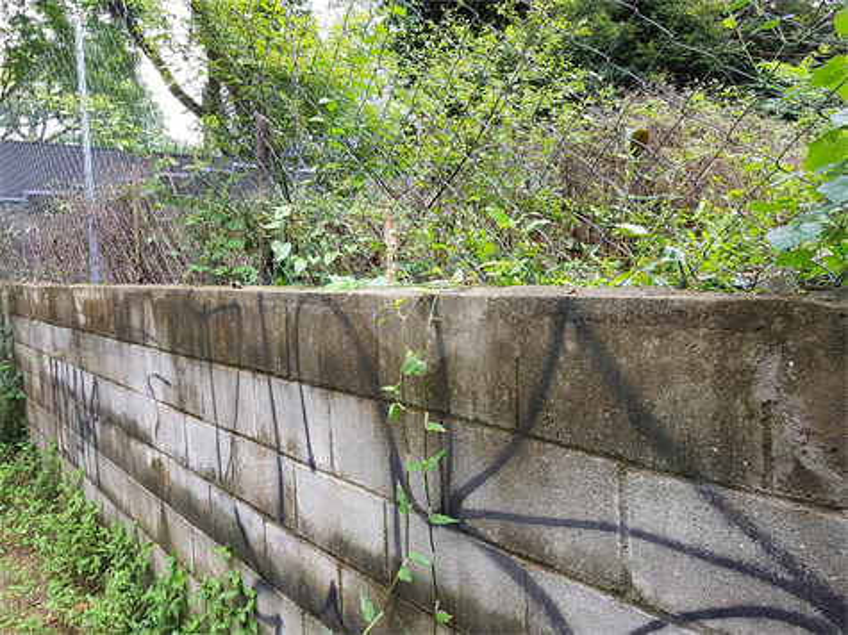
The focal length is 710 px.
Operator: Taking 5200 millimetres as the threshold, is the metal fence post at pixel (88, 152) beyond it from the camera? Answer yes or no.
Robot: No.
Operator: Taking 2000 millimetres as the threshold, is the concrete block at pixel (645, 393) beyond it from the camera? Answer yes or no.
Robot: No.
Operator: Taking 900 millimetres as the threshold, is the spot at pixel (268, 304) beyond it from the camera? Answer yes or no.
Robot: Yes.
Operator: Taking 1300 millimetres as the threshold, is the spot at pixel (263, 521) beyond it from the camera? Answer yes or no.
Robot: Yes.
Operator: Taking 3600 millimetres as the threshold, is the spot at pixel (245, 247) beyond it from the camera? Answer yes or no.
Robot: No.
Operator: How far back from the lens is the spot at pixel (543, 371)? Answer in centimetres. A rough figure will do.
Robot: The spot at pixel (543, 371) lies at roughly 113 centimetres from the camera.
